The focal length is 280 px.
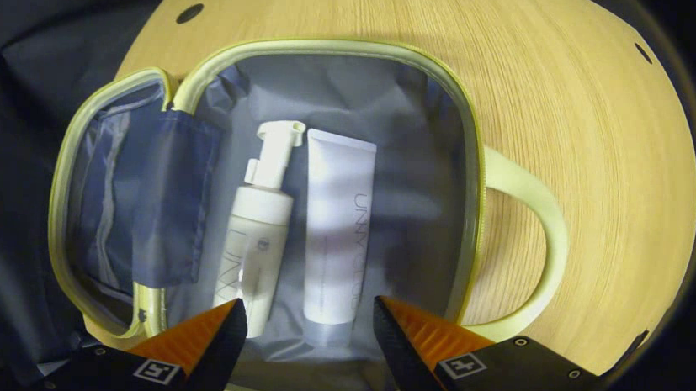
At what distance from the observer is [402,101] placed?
0.191 metres

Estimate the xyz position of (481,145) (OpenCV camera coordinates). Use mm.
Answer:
(75, -30, 135)

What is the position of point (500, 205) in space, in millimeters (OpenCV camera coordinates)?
(129, 10, 202)

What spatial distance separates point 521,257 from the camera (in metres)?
0.191

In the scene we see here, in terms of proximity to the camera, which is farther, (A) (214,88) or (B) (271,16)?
(B) (271,16)

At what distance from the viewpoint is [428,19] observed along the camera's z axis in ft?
0.750

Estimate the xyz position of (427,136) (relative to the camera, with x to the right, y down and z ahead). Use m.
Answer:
(0.060, -0.048, 0.191)

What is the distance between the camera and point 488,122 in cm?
21.3

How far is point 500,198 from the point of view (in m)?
0.203

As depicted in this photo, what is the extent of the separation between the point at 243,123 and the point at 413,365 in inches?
9.53

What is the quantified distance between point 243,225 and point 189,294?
0.096 meters

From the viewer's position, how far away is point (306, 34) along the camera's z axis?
9.82 inches

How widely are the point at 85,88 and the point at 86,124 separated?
393 millimetres

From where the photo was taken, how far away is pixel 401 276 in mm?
188

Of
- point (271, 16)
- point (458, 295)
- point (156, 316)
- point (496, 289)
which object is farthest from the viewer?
point (271, 16)

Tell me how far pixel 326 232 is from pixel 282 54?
15.5 centimetres

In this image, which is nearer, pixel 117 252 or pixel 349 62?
pixel 349 62

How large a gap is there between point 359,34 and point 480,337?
300 millimetres

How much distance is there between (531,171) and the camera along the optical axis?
20.1cm

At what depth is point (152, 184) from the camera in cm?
16.2

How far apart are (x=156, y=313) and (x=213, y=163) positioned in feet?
0.502

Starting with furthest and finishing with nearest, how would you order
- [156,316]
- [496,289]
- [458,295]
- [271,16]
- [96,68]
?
1. [96,68]
2. [271,16]
3. [496,289]
4. [156,316]
5. [458,295]

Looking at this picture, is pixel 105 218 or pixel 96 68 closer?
pixel 105 218
